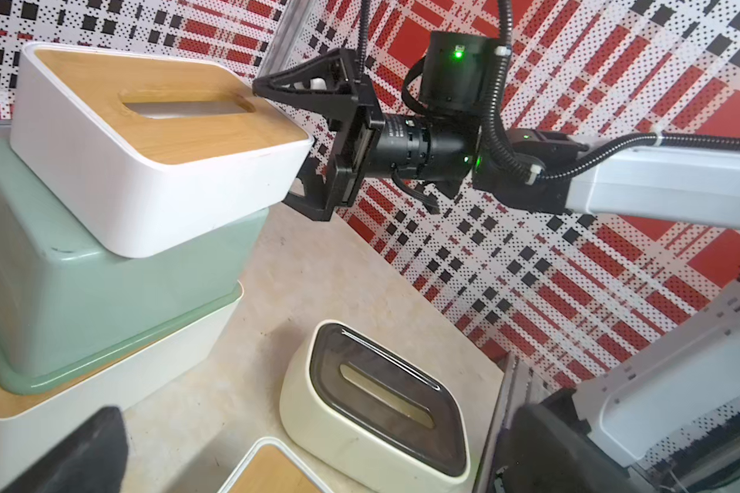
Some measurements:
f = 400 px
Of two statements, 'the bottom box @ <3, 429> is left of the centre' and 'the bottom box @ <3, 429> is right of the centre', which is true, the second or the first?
the first
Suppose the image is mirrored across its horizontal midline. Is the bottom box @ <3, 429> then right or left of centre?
left
